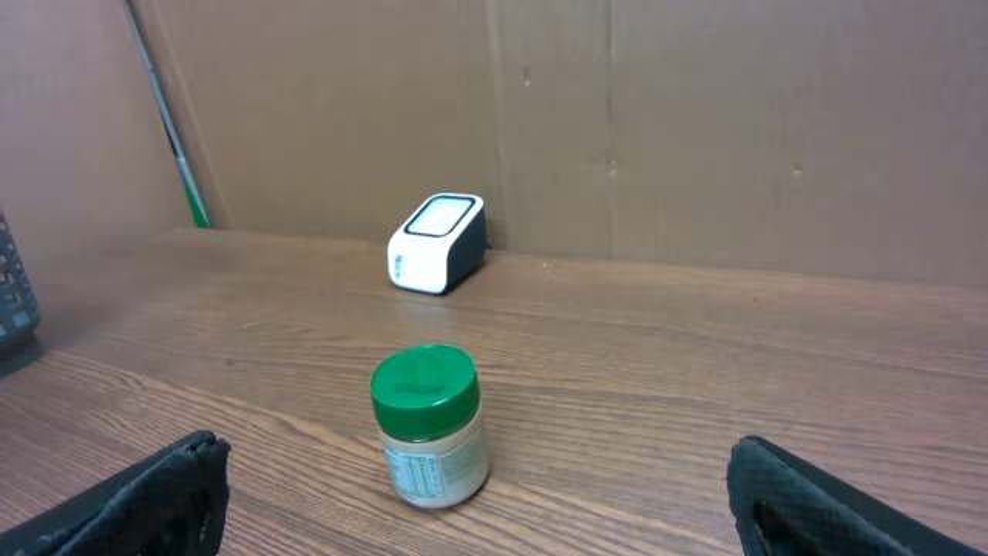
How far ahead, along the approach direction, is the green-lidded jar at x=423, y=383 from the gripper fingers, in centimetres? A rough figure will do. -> 18 cm
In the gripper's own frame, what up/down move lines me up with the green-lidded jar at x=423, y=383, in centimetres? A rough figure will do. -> 11 cm down
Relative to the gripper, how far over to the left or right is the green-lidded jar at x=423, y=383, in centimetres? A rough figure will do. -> 4 cm to the left
